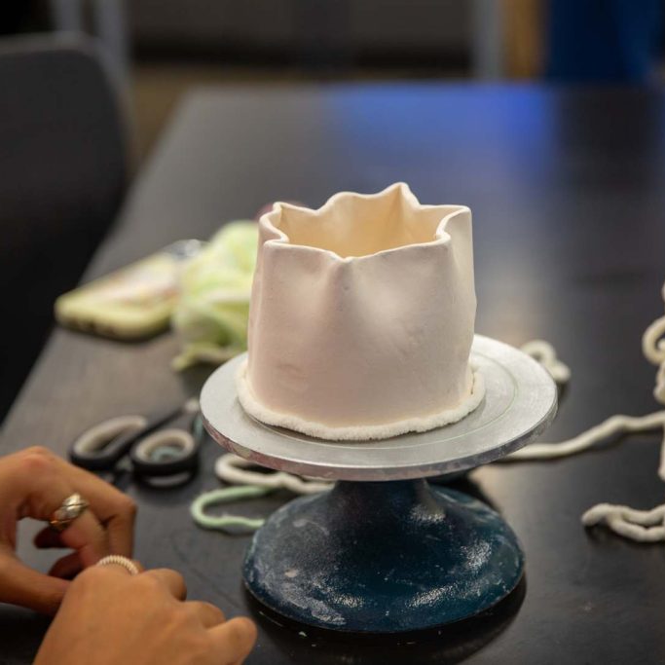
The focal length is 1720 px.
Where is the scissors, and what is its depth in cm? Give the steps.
Position in the image: (141, 444)
Edges: (69, 452), (201, 437)
Apparent size = sqrt((201 - 69)^2 + (452 - 437)^2) = 133 px
Physical size ≈ 7.7 cm
Distance from the camera = focal length * physical size / apparent size = 1720 * 7.7 / 133 = 99.6 cm
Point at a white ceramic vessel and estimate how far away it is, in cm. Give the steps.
Position in the image: (362, 318)
Edges: (314, 435), (412, 195)
Apparent size = sqrt((412 - 314)^2 + (435 - 195)^2) = 259 px
Physical size ≈ 12.2 cm
Distance from the camera = focal length * physical size / apparent size = 1720 * 12.2 / 259 = 81.0 cm
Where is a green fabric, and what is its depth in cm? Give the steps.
Position in the image: (216, 297)
Edges: (195, 363), (239, 221)
Apparent size = sqrt((239 - 195)^2 + (363 - 221)^2) = 149 px
Physical size ≈ 9.7 cm
Distance from the camera = focal length * physical size / apparent size = 1720 * 9.7 / 149 = 112.0 cm
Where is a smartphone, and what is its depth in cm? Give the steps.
Position in the image: (129, 296)
Edges: (67, 326), (203, 246)
Apparent size = sqrt((203 - 67)^2 + (326 - 246)^2) = 158 px
Physical size ≈ 11.0 cm
Distance from the camera = focal length * physical size / apparent size = 1720 * 11.0 / 158 = 119.7 cm
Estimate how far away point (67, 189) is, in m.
1.608
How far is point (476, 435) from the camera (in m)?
0.801
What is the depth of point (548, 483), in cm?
95.5
